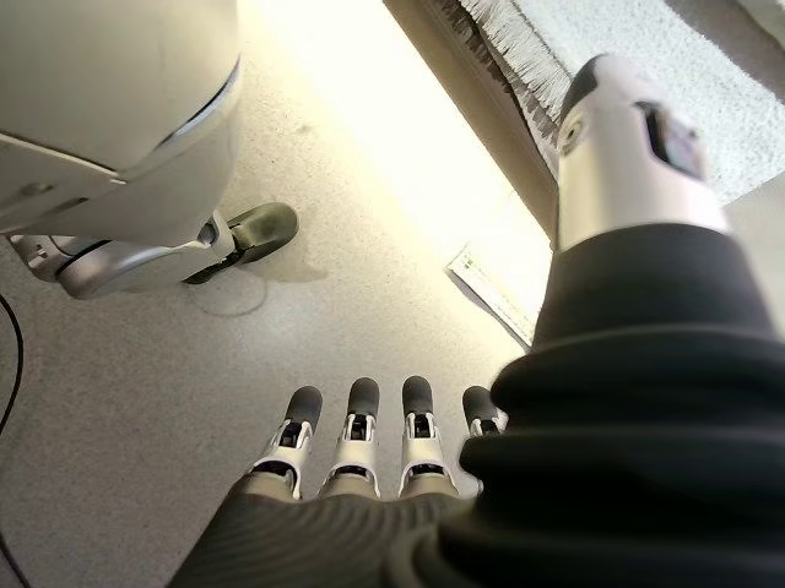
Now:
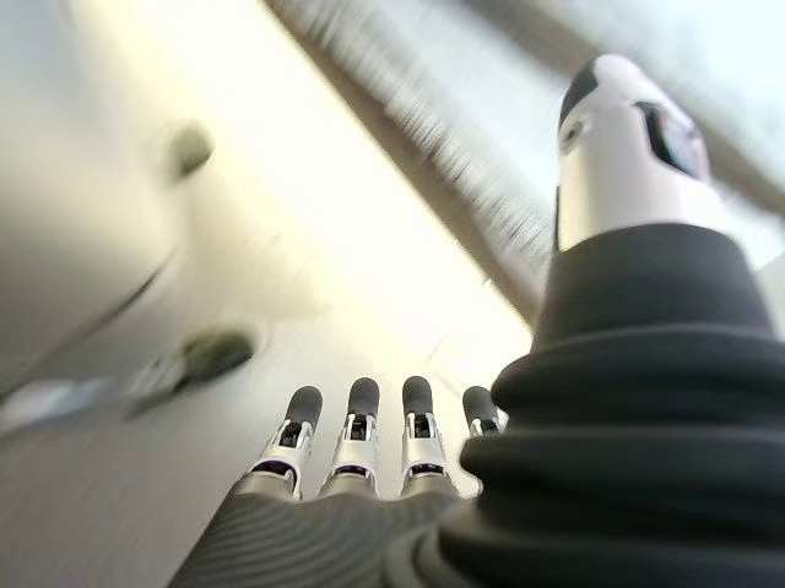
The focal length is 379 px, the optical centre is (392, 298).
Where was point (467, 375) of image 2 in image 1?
[482, 283]
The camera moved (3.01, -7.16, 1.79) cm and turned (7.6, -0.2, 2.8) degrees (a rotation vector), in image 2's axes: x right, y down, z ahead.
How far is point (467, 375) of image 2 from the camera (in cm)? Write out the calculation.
Match in image 1: (482, 283)
Lens distortion: small
Without the rotation = (482, 283) rotated by (-7.6, 0.2, -2.8) degrees = (484, 329)
Shift in y = 329 - 375 = -46 px
Pixels from centre = 329 - 298 = 31 px
Depth = (focal length × move down - pixels from centre × move ahead) / shift = (379 × (-7.16) - 31 × 1.79) / (-46) = (-2713.64 - 55.49) / (-46) = -2769.13 / (-46) = 60.2 cm
